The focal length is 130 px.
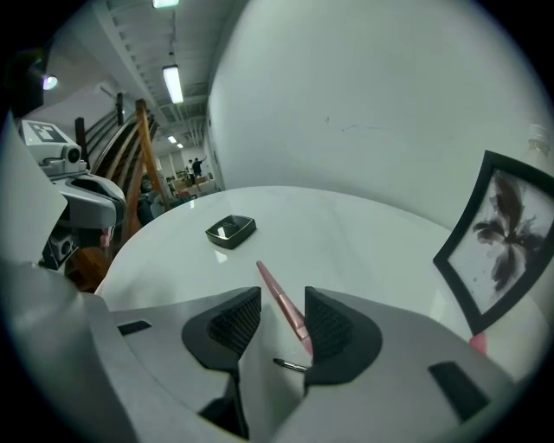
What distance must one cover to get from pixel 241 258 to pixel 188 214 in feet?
0.949

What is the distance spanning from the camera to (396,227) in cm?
19.5

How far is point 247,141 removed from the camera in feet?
2.960

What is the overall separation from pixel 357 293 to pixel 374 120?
1.212 feet

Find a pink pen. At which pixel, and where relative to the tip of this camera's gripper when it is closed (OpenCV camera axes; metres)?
(280,298), offset (0.006, 0.020, 0.011)

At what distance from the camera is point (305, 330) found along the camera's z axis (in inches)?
3.92

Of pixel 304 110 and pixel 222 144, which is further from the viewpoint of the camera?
pixel 222 144

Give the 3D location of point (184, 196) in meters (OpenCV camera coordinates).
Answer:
(-2.090, -0.572, 2.456)

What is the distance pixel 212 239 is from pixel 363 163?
1.293 feet

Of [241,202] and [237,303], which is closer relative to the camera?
[237,303]

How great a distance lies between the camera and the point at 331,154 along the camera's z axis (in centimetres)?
37.5

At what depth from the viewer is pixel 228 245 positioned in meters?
0.186

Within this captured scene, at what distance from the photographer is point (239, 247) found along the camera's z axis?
197 millimetres

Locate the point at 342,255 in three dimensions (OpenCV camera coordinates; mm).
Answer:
(81, 43, 161)

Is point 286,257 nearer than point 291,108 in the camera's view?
Yes

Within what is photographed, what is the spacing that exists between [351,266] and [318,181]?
383 millimetres

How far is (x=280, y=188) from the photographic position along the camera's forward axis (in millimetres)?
463

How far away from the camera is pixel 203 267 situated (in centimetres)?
16.2
